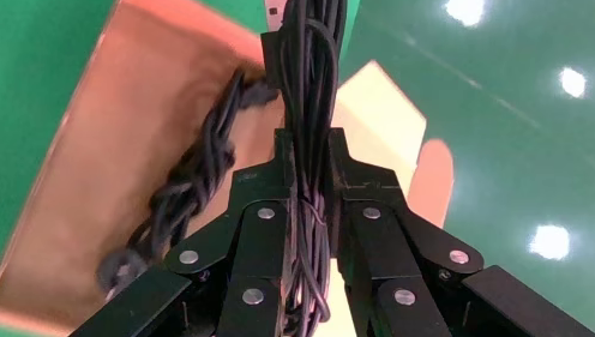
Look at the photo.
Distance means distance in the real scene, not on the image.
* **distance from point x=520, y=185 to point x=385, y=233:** 61.3 cm
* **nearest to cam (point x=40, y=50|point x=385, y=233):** point x=385, y=233
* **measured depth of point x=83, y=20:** 36.5 cm
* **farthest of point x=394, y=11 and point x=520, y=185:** point x=520, y=185
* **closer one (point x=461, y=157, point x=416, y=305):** point x=416, y=305
